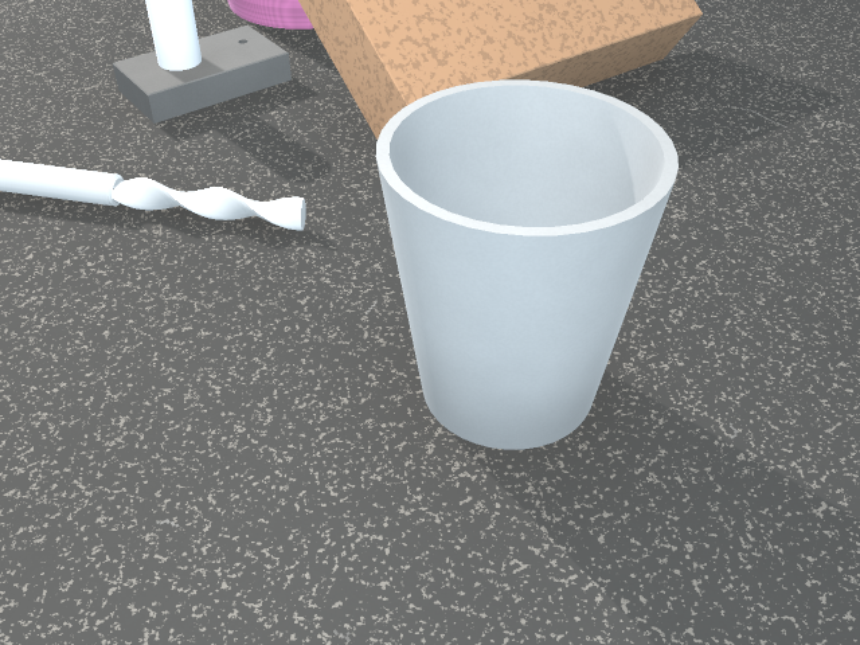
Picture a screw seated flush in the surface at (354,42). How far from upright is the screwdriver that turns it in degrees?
90°
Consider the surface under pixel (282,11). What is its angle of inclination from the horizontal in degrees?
80°
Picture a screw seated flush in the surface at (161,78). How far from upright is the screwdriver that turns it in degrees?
0°
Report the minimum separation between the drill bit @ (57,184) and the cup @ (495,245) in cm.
7.3 cm
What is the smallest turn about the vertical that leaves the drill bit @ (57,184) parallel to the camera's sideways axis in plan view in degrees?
13°
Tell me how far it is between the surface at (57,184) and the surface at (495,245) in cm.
19.8 cm
